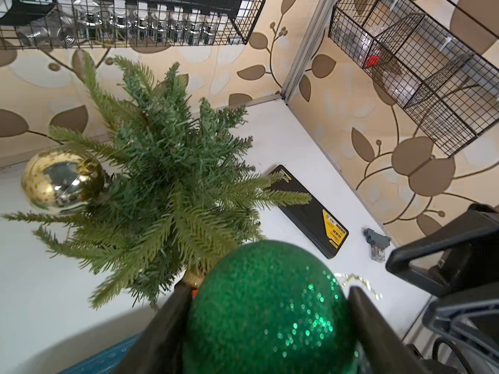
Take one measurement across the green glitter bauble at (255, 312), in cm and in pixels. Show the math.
Actual size ~ 4.9 cm
Edge pixels: (189, 312), (349, 312)
Apparent size = 349 - 189 = 160 px
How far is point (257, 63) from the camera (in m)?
0.757
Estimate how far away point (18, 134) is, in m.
0.508
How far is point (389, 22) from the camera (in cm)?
58.2
